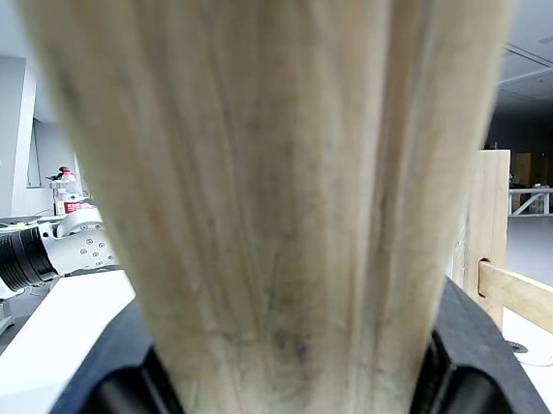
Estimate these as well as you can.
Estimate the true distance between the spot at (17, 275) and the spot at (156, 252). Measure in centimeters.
Measured point to point, the spot at (17, 275) and the spot at (156, 252) are 35.3 centimeters apart.
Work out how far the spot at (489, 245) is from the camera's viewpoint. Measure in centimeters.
The estimated depth of the spot at (489, 245) from the camera is 27.1 centimeters.
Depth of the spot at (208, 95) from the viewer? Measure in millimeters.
The spot at (208, 95) has a depth from the camera of 42 millimeters.
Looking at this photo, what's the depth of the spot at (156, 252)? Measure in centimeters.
The spot at (156, 252) lies at roughly 5.0 centimeters from the camera.
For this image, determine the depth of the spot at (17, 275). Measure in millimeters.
From where the picture was taken, the spot at (17, 275) is about 304 millimeters away.
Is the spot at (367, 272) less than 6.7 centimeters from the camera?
Yes.
